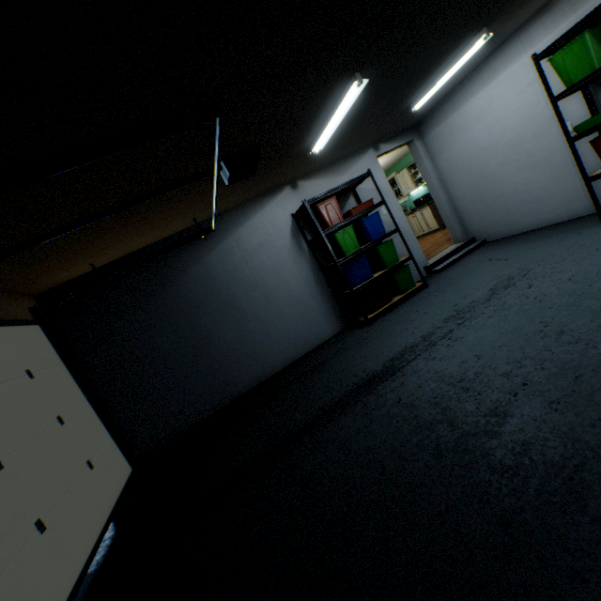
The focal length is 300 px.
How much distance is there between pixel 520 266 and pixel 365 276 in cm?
186

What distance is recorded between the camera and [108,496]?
2.91m

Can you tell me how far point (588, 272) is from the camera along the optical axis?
2.55 meters

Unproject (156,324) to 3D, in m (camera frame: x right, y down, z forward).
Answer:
(-1.96, 0.33, 4.09)

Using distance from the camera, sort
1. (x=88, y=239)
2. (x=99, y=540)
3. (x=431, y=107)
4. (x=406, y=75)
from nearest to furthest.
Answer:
(x=99, y=540) → (x=88, y=239) → (x=406, y=75) → (x=431, y=107)

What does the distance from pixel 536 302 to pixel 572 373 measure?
3.59ft

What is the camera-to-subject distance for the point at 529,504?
1.15 metres

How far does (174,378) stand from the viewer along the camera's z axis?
13.5ft

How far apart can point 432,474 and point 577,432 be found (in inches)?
25.6

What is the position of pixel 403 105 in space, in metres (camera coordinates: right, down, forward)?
(1.41, -2.67, 4.11)

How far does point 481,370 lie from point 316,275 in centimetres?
304

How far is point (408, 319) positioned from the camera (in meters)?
3.74

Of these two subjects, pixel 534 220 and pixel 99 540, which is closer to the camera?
pixel 99 540

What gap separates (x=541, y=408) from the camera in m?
1.52

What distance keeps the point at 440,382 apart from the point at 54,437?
3.29 meters

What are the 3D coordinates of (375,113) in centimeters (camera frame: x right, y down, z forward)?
(95, -239, 383)

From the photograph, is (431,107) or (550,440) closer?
(550,440)

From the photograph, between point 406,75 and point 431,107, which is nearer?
point 406,75

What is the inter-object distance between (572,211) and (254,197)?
14.6ft

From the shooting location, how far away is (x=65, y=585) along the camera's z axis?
6.53 feet

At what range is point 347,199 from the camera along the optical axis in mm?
5035

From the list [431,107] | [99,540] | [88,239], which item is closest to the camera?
[99,540]

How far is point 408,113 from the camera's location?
4547 mm
